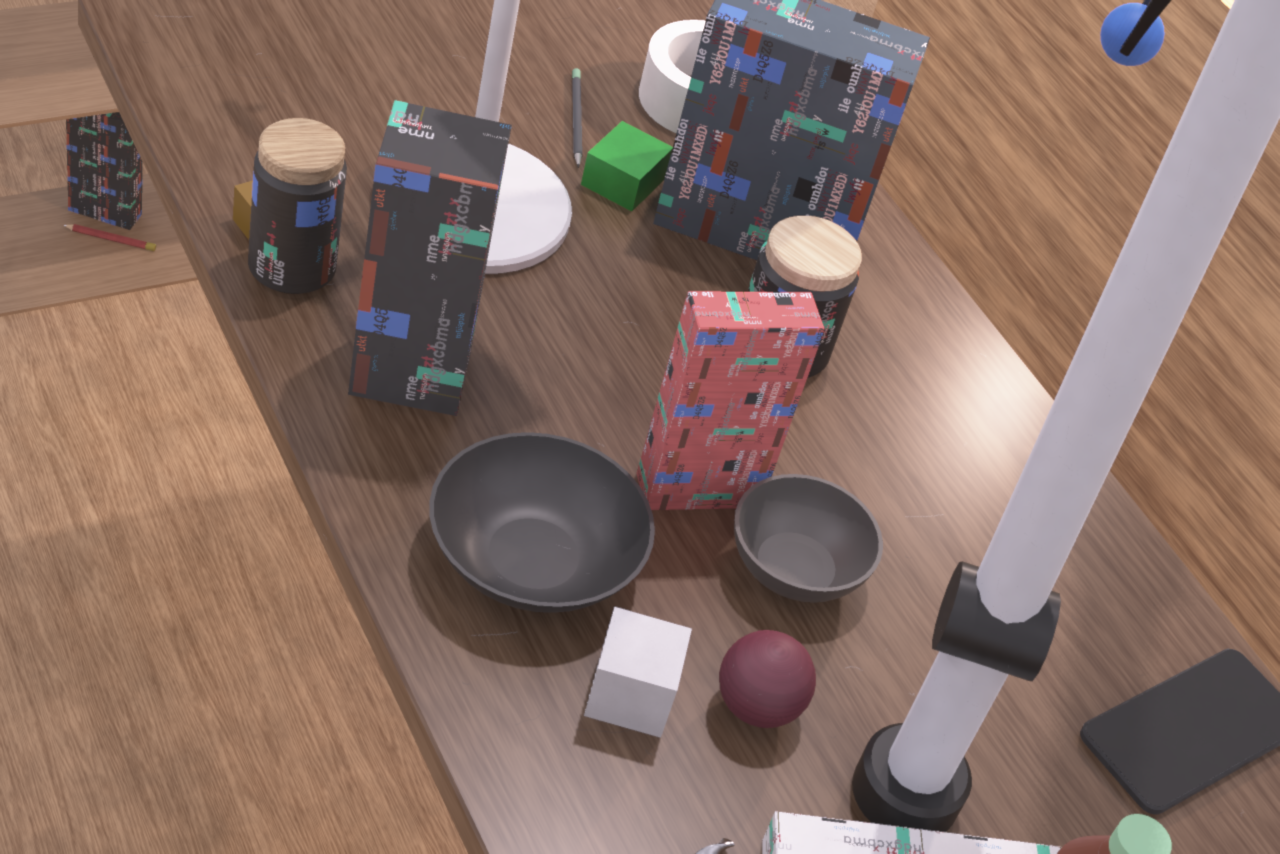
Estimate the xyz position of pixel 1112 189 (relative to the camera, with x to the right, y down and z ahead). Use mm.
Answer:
(447, -224, 1837)

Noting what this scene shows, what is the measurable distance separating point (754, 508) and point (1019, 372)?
0.31 metres

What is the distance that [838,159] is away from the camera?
58.53 inches

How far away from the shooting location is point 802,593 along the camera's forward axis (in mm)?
1297

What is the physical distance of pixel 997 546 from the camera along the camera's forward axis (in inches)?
42.12

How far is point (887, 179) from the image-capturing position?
2.16m

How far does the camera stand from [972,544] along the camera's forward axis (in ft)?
4.60

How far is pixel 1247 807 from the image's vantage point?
4.221 feet

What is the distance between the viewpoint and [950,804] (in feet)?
3.93

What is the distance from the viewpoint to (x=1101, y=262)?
1.87 meters

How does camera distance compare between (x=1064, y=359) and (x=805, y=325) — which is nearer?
(x=805, y=325)

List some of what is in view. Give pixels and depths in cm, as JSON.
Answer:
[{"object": "pen", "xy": [577, 115], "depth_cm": 165.0}, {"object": "phone", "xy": [1187, 731], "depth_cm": 131.1}]

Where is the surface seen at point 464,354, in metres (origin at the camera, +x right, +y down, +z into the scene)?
(-0.122, -0.050, 1.348)

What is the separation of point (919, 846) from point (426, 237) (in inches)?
19.62

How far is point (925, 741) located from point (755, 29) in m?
0.56

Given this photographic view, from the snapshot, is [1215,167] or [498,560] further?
[498,560]

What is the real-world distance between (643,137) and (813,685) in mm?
558

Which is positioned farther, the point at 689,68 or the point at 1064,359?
the point at 1064,359
